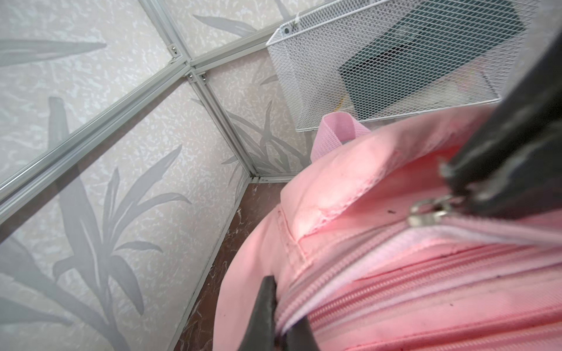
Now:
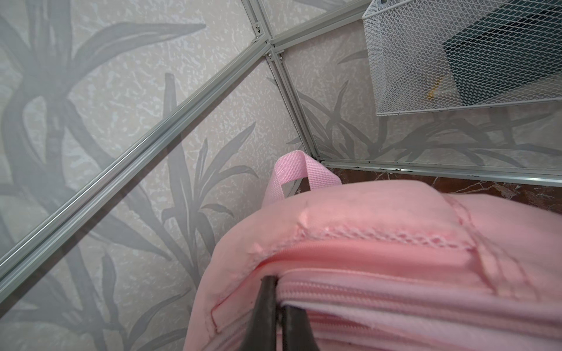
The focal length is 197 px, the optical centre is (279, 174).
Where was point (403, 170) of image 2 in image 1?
hidden
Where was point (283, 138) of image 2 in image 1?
[217, 159]
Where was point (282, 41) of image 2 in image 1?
[202, 63]
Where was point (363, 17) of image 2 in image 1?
[268, 44]
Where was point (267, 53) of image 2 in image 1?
[188, 74]
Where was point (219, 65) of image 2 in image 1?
[129, 87]
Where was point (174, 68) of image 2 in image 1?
[62, 91]
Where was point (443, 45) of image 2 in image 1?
[340, 69]
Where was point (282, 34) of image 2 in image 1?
[201, 57]
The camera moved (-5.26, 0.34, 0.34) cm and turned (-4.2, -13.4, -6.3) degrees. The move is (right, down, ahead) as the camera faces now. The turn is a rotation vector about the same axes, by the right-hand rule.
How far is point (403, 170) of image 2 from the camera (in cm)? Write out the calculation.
Match in image 1: hidden, so can't triangulate
Estimated depth ≈ 54.4 cm
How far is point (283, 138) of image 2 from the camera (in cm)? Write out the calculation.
Match in image 1: (217, 159)
Lens distortion: small
Corrected for the turn = (217, 159) rotated by (4.2, 13.4, 6.3) degrees = (267, 141)
Shift in x = 267 − 283 = -16 px
Pixels from centre = 267 − 279 = -12 px
Depth = (focal length × move right − pixels from centre × move ahead) / shift = (197 × (-5.26) − (-12) × 0.34) / (-16) = (-1036.22 − (-4.08)) / (-16) = -1032.14 / (-16) = 64.5 cm
